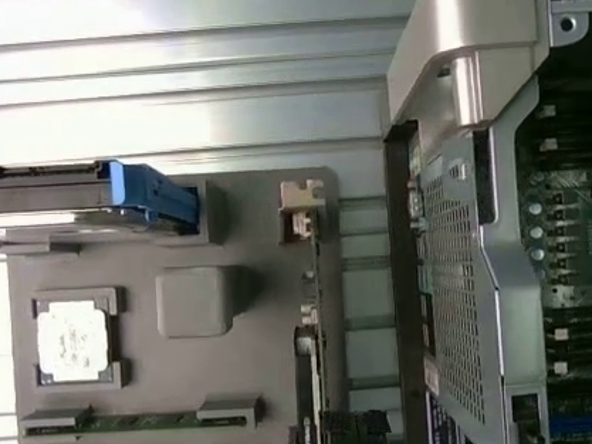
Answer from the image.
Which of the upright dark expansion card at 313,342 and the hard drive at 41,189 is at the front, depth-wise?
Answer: the hard drive
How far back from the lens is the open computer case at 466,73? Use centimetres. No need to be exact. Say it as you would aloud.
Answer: twenty-one centimetres
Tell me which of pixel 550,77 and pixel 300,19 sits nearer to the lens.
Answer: pixel 550,77
